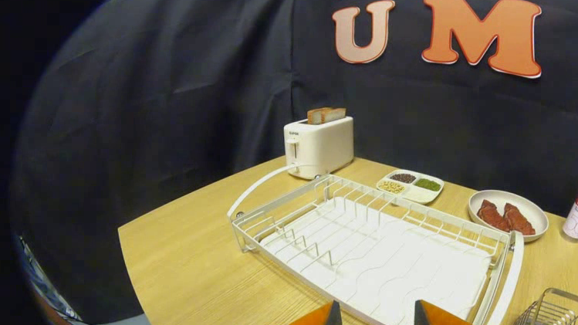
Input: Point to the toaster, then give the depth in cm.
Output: (318,145), 62 centimeters
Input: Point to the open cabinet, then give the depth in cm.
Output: Not in frame
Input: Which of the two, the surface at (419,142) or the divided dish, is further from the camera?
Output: The surface at (419,142)
